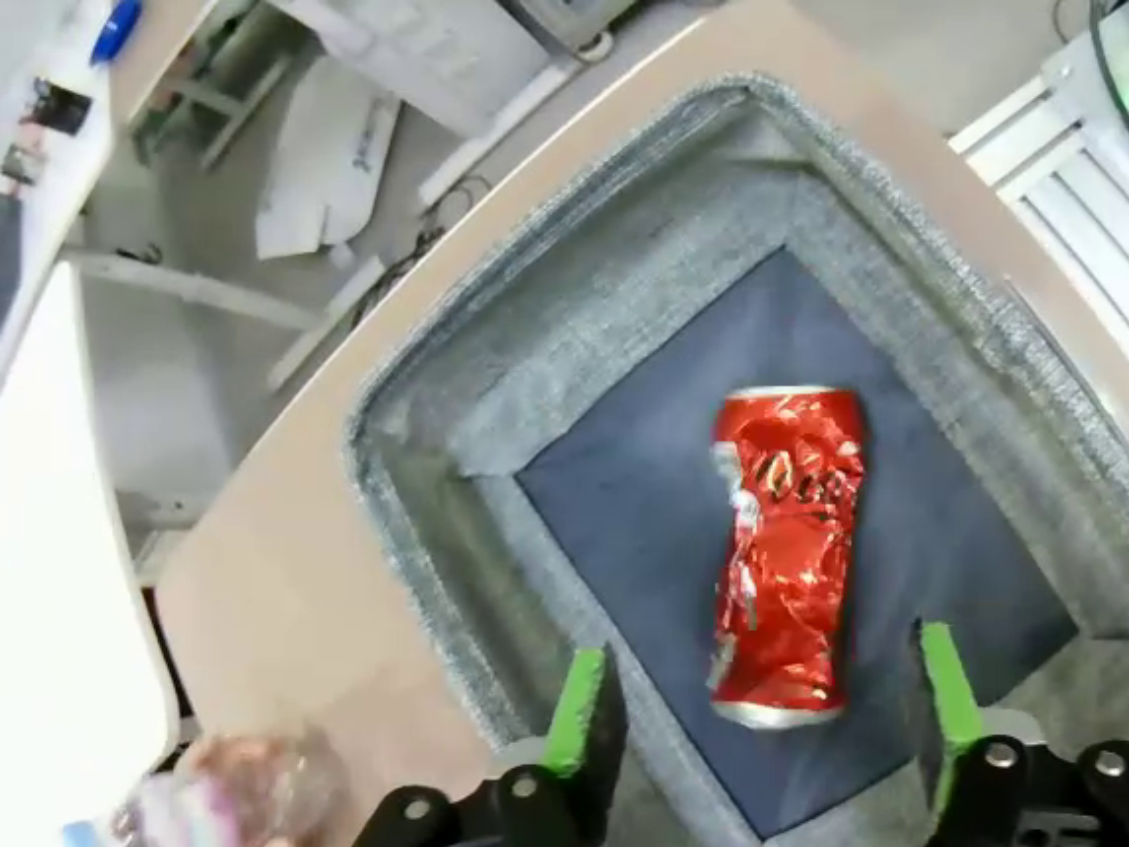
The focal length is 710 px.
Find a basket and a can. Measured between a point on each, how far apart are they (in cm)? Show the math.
Basket: pixel (590, 355), depth ≈ 31.2 cm
Can: pixel (789, 562), depth ≈ 24.8 cm
Gap in the image plane ≈ 11.2 cm
Depth gap = 31.2 - 24.8 = 6.4 cm
Total distance = √(gap in the image plane² + depth gap²) = √(11.2² + 6.4²) = 12.9 cm
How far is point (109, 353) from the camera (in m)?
1.427
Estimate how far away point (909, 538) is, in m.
0.266
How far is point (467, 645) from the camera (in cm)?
25.5
